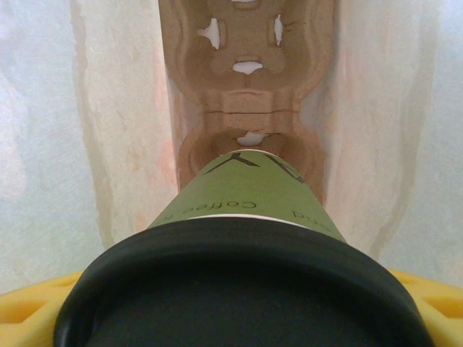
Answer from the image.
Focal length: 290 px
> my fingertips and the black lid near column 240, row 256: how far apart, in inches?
1.6 in from the fingertips.
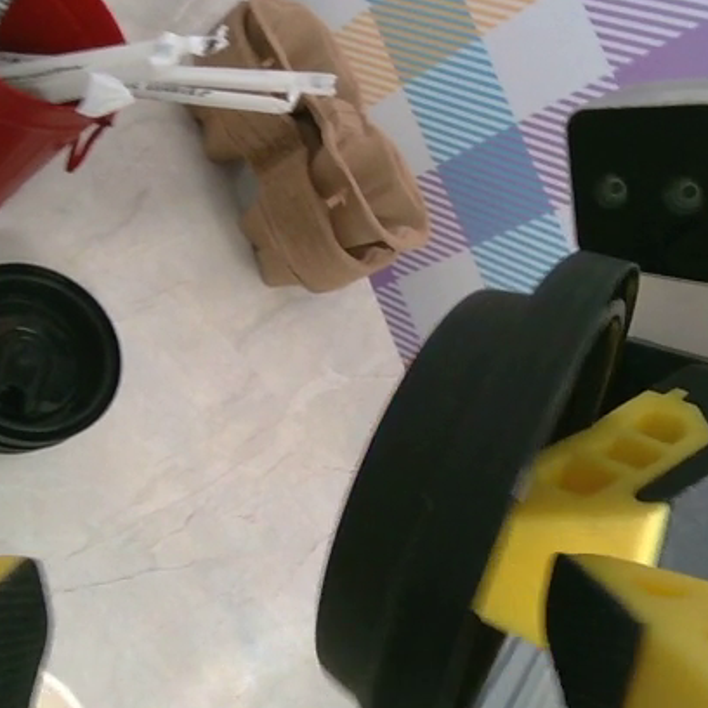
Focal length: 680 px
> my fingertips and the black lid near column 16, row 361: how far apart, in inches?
10.7 in from the fingertips.
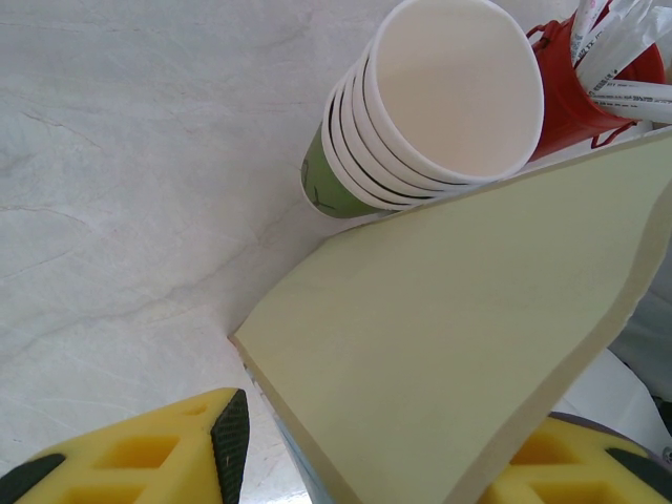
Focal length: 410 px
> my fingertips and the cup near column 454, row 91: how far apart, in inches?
7.1 in from the fingertips.
